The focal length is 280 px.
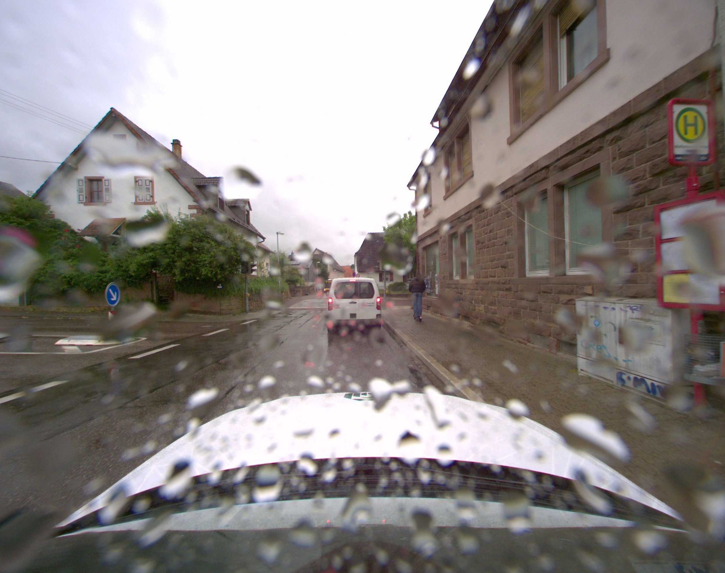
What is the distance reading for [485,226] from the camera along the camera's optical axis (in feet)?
25.3

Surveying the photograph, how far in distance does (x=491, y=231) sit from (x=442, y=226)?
3602mm

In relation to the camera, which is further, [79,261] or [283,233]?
[283,233]

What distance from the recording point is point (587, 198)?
467 centimetres

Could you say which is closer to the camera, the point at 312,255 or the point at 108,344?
the point at 108,344

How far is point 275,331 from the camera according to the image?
9.54m

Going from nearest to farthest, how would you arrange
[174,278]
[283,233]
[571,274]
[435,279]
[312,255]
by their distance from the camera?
1. [571,274]
2. [435,279]
3. [174,278]
4. [283,233]
5. [312,255]

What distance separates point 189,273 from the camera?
14.6 m

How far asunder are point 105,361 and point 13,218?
42.8 feet

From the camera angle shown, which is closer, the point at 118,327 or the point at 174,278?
the point at 118,327

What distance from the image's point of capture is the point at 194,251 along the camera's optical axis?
1435 cm

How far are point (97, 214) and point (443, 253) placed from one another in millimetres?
19719

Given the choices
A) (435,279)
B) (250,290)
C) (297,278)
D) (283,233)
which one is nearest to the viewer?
(435,279)

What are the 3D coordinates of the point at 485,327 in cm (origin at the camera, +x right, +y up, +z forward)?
(338, -110, 777)

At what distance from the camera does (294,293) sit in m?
38.0

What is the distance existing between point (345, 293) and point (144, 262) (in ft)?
32.3

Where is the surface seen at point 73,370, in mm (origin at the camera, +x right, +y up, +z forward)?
(-7510, -2154, 7409)

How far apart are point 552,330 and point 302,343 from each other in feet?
18.7

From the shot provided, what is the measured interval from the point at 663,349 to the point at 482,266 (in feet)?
16.6

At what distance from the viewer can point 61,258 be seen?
49.2 ft

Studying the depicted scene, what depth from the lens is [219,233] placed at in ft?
48.6

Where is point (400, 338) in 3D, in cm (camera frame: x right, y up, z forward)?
(110, -149, 825)

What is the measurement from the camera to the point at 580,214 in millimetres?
4817
